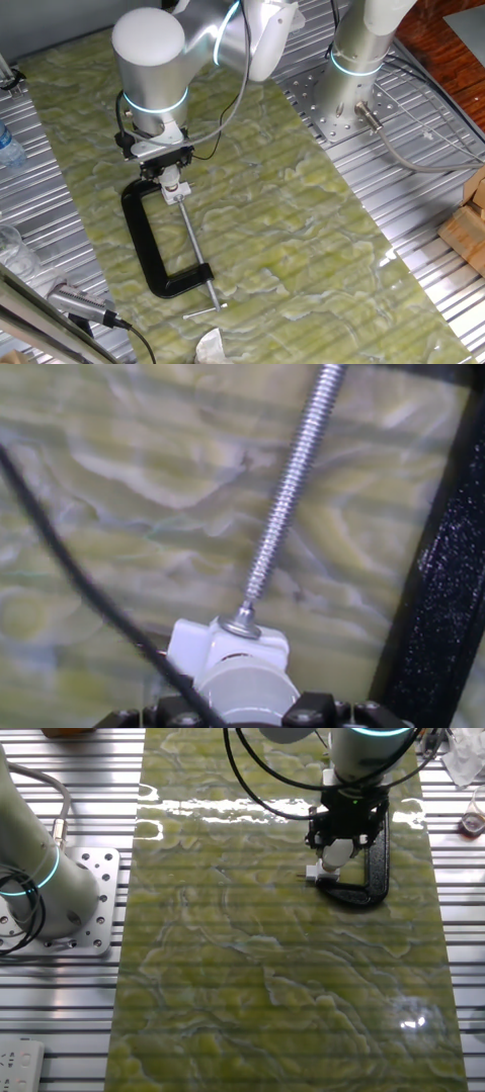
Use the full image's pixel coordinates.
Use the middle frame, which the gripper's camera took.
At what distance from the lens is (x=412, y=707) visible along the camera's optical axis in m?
0.328

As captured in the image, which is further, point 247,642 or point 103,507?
point 103,507

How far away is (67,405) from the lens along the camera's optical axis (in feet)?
1.090

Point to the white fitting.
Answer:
[212, 651]

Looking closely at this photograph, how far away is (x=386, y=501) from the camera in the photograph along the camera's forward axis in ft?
1.098

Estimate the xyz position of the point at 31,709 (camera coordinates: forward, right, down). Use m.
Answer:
(0.345, -0.119, 0.092)

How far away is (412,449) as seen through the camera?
13.09 inches

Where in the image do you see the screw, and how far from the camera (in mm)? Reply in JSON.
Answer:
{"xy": [292, 468], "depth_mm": 312}

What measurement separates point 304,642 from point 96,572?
0.123m

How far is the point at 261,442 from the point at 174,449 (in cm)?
4.9

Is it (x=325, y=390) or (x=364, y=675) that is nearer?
(x=325, y=390)

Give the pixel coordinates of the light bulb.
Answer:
[247,689]

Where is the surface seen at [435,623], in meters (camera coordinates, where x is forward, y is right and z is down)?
(0.325, 0.104, 0.042)

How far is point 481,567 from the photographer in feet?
1.058

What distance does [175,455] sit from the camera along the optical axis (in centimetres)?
33.4

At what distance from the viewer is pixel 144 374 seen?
330 mm

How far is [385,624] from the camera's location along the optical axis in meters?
0.340

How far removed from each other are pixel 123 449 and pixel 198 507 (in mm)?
53

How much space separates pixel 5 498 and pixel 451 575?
0.813 feet

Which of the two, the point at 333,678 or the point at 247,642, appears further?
the point at 333,678
